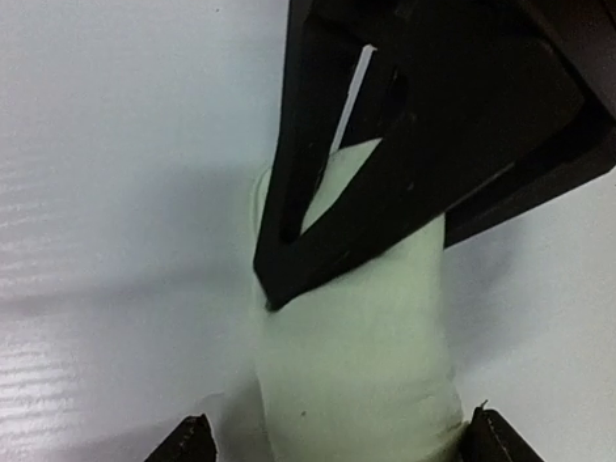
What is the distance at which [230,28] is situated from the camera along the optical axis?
0.133 metres

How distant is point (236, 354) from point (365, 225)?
56 millimetres

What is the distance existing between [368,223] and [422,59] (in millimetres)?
30

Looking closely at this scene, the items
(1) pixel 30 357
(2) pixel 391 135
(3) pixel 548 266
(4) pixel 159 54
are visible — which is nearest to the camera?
(2) pixel 391 135

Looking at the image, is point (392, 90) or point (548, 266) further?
point (548, 266)

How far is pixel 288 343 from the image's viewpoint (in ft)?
0.308

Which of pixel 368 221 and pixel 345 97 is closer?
pixel 368 221

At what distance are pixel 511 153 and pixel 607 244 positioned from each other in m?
0.193

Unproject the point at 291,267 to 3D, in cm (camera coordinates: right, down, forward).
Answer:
(-0.4, 0.8, 9.9)

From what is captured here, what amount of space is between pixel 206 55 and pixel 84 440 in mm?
112

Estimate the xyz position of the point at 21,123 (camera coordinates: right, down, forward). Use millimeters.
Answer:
(-76, -27, 100)

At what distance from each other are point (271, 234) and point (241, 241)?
0.057ft

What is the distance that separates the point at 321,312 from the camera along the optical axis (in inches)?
3.57

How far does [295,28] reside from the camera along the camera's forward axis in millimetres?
90

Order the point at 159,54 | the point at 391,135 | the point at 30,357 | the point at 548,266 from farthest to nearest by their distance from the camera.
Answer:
the point at 548,266, the point at 159,54, the point at 30,357, the point at 391,135

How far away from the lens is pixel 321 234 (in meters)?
0.089

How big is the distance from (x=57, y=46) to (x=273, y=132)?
70 mm

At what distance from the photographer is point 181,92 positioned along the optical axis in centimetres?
12.2

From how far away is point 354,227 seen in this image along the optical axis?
0.081 meters

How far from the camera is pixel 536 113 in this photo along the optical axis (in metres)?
0.055

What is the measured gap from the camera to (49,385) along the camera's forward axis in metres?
0.092

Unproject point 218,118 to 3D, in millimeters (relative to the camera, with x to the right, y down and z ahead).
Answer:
(-26, -32, 125)

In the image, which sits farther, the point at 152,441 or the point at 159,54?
the point at 159,54
